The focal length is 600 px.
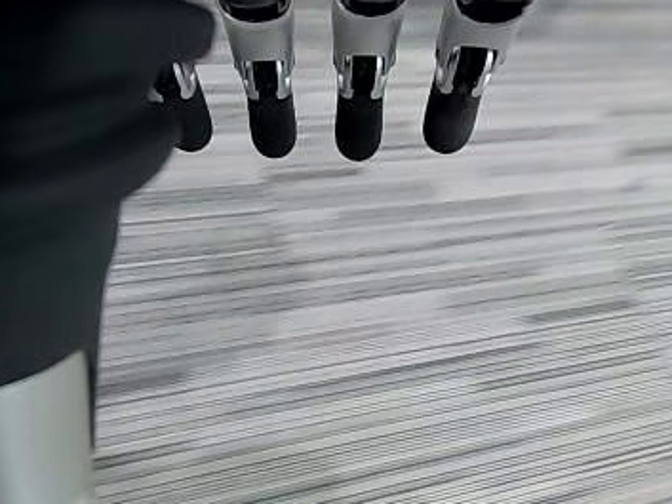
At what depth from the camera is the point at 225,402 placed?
0.597 metres

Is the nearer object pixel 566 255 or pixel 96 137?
pixel 96 137

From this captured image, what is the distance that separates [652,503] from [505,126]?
1.612 ft

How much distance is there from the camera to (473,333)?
695 millimetres

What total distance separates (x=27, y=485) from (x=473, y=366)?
645 mm

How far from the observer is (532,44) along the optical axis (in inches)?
36.12

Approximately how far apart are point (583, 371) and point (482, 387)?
13.0 centimetres

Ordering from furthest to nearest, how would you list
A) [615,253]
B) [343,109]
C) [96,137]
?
[615,253] > [343,109] > [96,137]

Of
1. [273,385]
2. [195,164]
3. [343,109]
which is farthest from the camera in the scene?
[195,164]

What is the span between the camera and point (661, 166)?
87.3 cm

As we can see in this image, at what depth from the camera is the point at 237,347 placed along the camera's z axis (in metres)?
0.622

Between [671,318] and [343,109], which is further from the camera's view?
[671,318]

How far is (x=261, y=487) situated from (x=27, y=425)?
0.548 m

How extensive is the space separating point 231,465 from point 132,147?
559 mm

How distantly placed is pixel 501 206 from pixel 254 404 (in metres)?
0.404

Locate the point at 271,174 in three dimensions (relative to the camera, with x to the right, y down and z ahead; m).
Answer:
(-0.078, -0.093, 0.717)

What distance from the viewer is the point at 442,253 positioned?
2.393ft

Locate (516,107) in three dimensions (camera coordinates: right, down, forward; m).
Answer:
(0.251, -0.200, 0.859)

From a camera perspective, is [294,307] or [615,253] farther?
[615,253]

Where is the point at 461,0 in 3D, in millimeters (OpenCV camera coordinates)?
(25, -50, 124)

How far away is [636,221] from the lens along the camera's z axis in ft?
2.688

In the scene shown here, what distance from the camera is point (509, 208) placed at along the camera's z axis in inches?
30.79

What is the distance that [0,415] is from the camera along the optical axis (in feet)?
0.209
